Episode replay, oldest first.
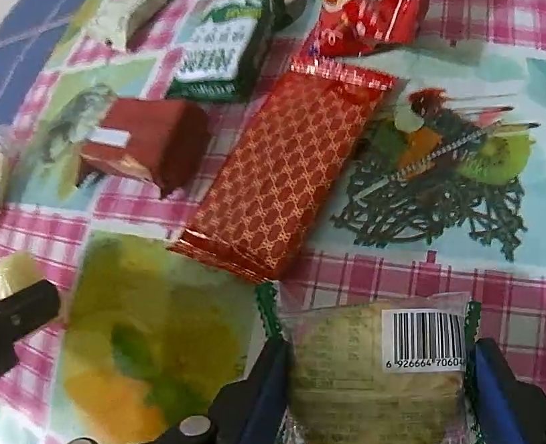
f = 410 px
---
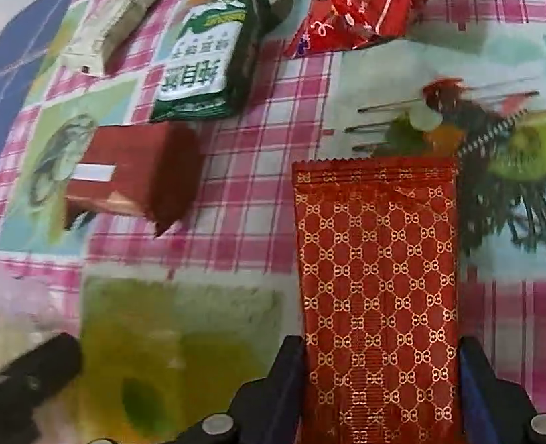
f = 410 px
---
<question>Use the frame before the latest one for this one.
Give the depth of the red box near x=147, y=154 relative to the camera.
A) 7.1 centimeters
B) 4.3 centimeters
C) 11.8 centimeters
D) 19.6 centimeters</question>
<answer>D</answer>
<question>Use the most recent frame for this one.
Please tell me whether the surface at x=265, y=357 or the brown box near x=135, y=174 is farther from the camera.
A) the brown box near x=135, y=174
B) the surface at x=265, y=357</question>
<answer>A</answer>
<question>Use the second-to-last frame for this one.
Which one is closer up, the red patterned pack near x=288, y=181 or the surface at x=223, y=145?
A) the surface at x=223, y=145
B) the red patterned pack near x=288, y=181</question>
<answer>B</answer>
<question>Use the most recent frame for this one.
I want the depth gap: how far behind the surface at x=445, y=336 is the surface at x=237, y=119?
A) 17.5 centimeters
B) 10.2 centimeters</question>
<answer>B</answer>
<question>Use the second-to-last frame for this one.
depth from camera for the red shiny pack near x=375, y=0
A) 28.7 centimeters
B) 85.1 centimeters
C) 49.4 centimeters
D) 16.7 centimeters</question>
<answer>D</answer>
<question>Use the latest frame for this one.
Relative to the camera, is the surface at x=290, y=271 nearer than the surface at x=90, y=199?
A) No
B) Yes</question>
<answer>B</answer>
